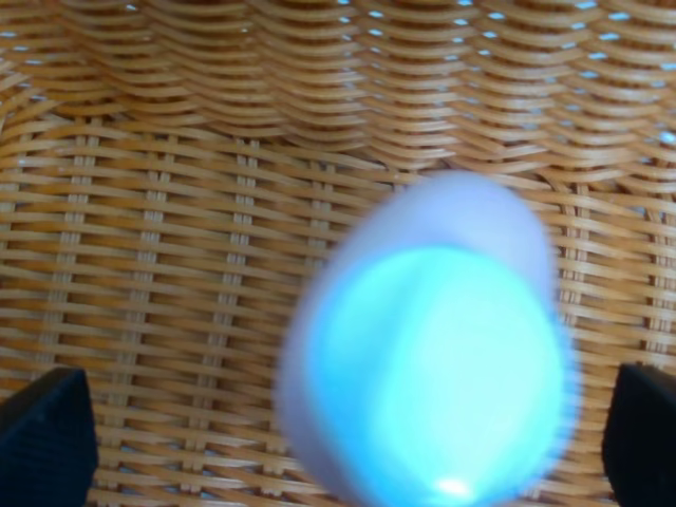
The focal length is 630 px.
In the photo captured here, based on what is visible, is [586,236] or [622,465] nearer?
[622,465]

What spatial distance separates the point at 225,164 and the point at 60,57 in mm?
50

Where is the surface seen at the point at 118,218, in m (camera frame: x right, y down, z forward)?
(-0.063, -0.012, 0.187)

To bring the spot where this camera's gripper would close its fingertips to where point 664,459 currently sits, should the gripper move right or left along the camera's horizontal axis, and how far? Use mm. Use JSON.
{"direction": "right", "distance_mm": 50}

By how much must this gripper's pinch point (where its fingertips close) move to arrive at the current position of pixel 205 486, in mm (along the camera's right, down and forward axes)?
(-41, 33, 58)

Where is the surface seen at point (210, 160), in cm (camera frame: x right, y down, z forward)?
(-3.7, -2.9, 18.7)

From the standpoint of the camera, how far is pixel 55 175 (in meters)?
0.189

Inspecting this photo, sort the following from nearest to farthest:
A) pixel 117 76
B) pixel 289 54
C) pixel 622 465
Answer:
1. pixel 622 465
2. pixel 289 54
3. pixel 117 76

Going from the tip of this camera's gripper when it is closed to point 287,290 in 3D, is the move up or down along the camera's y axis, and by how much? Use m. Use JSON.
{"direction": "up", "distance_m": 0.021}

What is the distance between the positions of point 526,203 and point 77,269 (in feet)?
0.425

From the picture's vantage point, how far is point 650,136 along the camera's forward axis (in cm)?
15.8

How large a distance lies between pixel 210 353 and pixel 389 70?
92 millimetres

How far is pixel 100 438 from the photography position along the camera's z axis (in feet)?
0.597

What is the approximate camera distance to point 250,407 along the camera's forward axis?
17.9 centimetres

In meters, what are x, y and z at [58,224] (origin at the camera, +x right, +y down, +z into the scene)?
(-0.081, -0.010, 0.188)

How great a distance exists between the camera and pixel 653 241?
17.3 centimetres

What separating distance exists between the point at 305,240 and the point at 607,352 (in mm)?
88

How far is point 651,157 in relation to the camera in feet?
0.548

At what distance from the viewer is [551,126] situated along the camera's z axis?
160 millimetres

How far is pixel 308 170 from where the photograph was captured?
0.605 ft

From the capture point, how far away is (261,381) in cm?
18.0

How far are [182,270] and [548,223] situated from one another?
104 millimetres

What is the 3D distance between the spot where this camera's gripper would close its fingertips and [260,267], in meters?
0.074

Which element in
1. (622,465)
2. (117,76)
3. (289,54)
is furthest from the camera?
(117,76)

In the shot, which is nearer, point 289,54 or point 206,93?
point 289,54

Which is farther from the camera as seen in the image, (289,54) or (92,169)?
(92,169)

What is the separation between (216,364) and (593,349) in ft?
0.340
